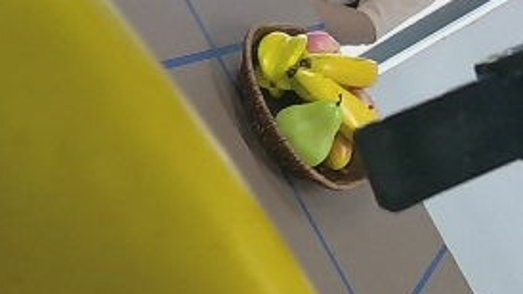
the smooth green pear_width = 2.4 inches.
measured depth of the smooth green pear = 39.9 inches.
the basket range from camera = 39.7 inches.
